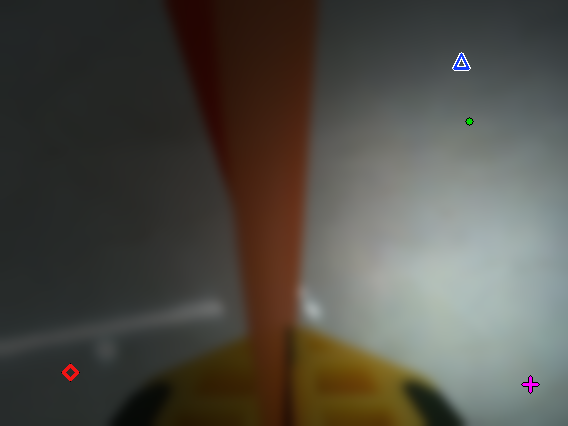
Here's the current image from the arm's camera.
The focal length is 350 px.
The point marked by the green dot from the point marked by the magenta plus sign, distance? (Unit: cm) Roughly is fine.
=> 24 cm
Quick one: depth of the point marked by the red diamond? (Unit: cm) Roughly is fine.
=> 18 cm
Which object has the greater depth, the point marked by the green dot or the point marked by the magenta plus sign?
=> the point marked by the magenta plus sign
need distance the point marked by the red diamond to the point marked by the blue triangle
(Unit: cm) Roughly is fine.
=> 28 cm
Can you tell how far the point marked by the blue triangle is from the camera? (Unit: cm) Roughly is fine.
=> 21 cm
